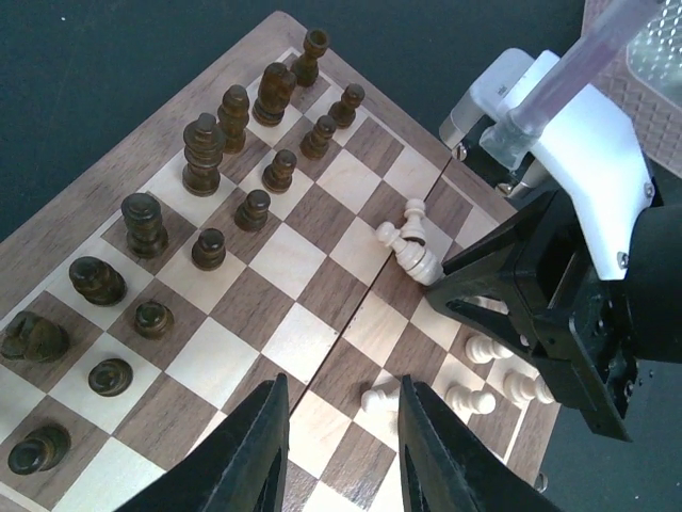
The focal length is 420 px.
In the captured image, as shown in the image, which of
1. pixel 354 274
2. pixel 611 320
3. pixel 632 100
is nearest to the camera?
pixel 611 320

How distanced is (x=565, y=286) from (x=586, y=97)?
65 millimetres

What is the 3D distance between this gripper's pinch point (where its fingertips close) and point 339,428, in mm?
118

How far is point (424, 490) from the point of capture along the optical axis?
0.231 ft

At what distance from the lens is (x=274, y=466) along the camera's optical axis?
0.082 meters

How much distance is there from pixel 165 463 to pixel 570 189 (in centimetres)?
18.6

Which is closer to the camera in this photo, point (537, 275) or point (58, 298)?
point (537, 275)

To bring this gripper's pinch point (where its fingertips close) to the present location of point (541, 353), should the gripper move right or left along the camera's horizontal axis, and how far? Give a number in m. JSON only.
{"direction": "right", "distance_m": 0.072}

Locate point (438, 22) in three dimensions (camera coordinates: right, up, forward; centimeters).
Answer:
(7.9, 19.5, 34.3)

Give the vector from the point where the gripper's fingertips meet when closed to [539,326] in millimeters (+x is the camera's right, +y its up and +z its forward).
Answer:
(64, 11, 41)

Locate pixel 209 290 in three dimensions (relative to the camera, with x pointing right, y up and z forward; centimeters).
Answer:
(-6.3, -1.5, 19.7)

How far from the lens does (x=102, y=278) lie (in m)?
0.151

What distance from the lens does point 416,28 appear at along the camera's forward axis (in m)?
0.331

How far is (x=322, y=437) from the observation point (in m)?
0.198

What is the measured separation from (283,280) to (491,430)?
0.473 ft

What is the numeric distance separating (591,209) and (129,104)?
9.18 inches

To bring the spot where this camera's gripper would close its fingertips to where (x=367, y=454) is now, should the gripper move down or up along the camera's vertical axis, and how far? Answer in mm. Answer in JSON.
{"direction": "down", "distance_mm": 63}

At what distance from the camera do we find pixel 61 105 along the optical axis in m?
0.218

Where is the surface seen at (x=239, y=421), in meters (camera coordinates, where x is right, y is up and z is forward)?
(-0.017, -0.027, 0.069)

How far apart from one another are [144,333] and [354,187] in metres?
0.133

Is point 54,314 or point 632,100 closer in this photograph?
point 54,314

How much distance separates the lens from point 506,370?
0.813 feet

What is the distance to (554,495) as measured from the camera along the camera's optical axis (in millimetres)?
265

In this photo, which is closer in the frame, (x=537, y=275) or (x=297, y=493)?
(x=537, y=275)

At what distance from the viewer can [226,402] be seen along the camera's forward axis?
18.7 centimetres

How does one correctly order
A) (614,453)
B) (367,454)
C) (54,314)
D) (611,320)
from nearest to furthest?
(611,320) → (54,314) → (367,454) → (614,453)

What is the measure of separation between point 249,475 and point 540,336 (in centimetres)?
11.1
